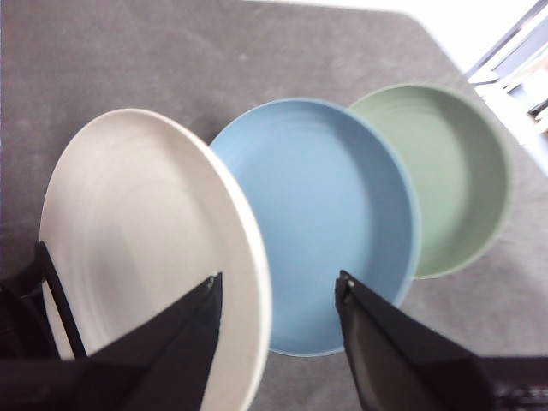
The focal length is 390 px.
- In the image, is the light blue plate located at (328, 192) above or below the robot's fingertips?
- The light blue plate located at (328, 192) appears above the robot's fingertips in the image.
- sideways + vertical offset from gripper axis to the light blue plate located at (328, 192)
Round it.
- It's 4 cm right and 3 cm down.
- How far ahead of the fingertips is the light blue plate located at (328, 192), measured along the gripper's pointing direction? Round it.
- 18 cm forward.
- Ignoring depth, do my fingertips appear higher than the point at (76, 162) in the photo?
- No.
